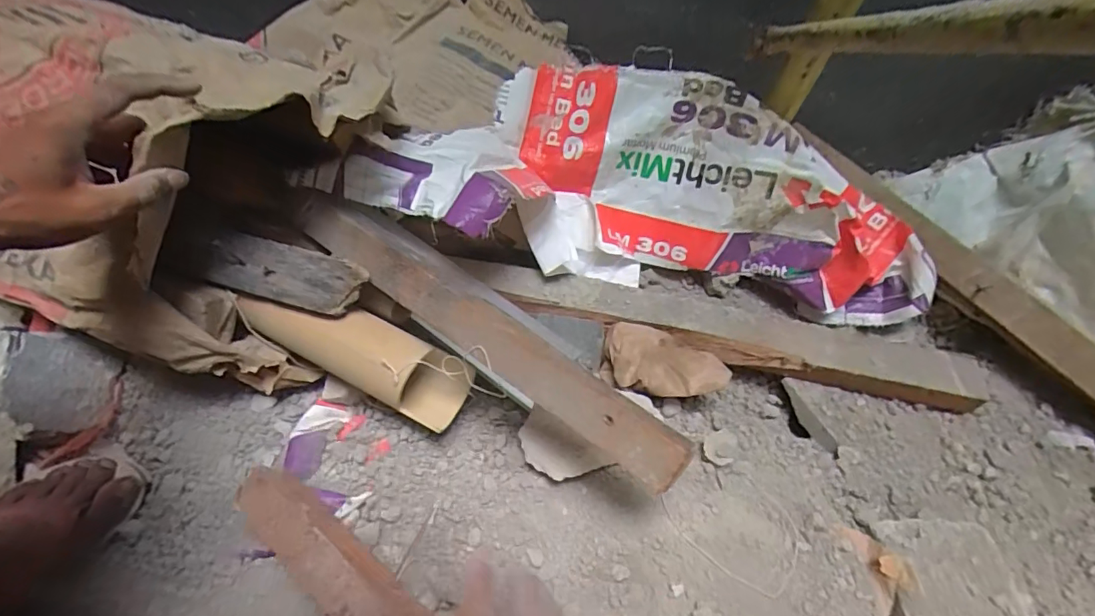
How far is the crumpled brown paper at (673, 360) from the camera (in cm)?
54.8
